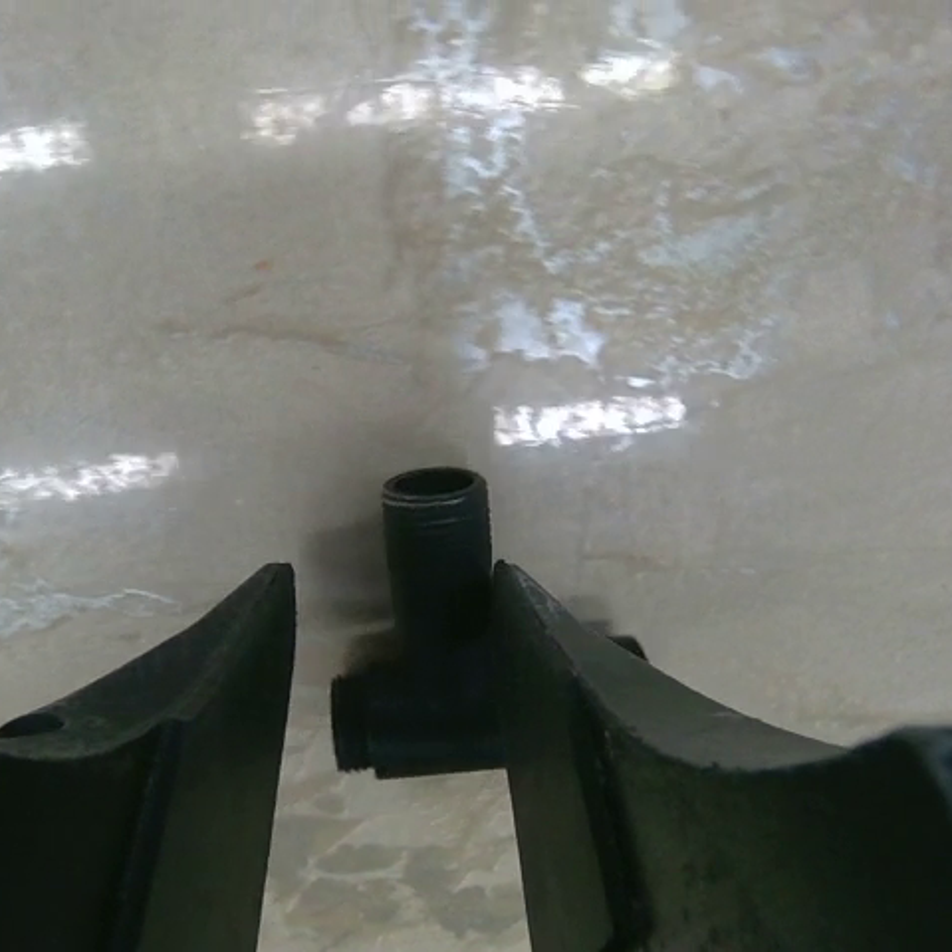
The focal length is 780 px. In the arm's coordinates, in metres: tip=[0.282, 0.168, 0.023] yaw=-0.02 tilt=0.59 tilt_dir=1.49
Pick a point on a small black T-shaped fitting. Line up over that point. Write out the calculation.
Small black T-shaped fitting: pixel (415, 714)
Going straight down, the gripper lands at: (391, 581)
Error right in the image ≈ 0.005 m
Error up in the image ≈ -0.027 m
Image right, in the arm's axes = (cos(yaw), sin(yaw)) = (cos(-0.02), sin(-0.02)) = (1.000, -0.020)
Image up, in the arm's axes = (-sin(yaw), cos(yaw)) = (0.020, 1.000)
Move = error right × image right + error up × image up = 0.005 × (1.000, -0.020) + (-0.027) × (0.020, 1.000) = (0.004, -0.027) m
New position = tip + move = (0.282, 0.168) + (0.004, -0.027) = (0.286, 0.141) m
Distance to move = √(0.004² + (-0.027)²) = 0.027 m
Lined up before moving (within 0.02 m)? 0.027 ≥ 0.02, so no
